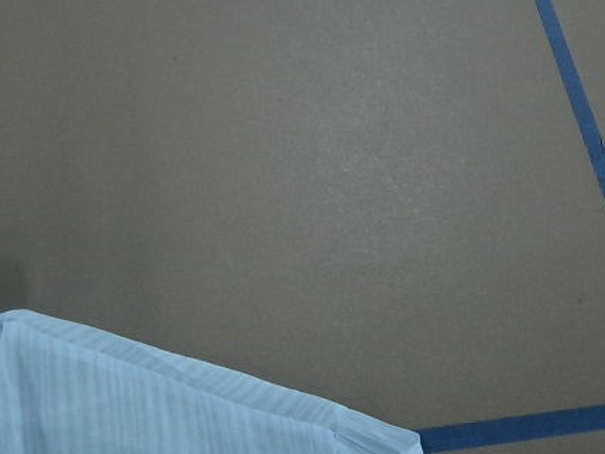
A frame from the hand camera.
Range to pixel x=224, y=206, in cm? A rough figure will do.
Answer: 31
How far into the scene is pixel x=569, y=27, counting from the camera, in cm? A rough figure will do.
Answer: 37
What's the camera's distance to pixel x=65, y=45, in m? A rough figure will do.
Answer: 0.36
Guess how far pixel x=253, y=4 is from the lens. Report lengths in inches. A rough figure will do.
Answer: 15
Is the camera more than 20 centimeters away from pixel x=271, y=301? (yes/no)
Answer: yes
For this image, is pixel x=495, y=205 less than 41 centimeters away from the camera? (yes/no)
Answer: yes
